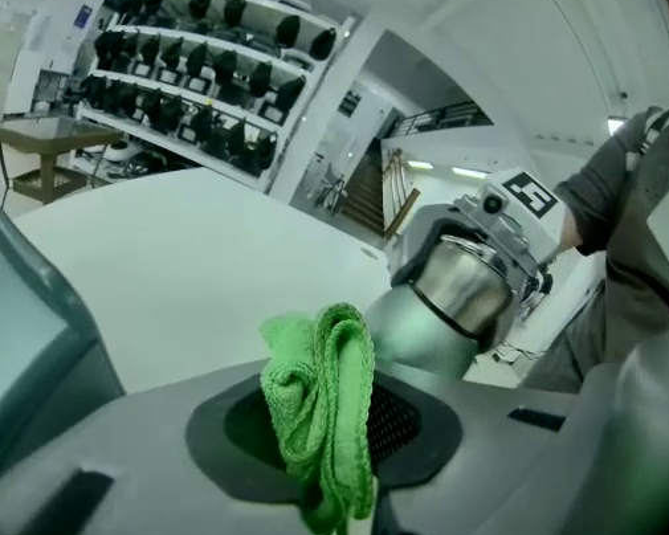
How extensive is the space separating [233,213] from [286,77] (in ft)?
4.634

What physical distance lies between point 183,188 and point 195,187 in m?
0.034

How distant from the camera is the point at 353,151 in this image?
11.803ft

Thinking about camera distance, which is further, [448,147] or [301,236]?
[448,147]

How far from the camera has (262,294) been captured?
8.20 inches

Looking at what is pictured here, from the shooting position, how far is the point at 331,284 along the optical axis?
1.024ft

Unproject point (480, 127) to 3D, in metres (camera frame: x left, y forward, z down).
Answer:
(-2.686, 2.733, -2.445)

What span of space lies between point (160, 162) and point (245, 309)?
6.822ft

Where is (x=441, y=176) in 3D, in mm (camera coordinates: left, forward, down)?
(-2953, 4858, -2416)

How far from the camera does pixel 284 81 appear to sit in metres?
1.075

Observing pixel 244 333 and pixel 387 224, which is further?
pixel 387 224

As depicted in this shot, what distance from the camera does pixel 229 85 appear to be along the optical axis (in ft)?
3.322

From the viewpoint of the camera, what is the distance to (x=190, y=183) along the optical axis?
32.2cm

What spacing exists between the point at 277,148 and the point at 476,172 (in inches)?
169.16

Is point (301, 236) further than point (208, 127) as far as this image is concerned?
No

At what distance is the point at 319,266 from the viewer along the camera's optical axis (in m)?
0.338

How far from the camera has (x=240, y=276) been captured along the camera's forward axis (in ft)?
0.691
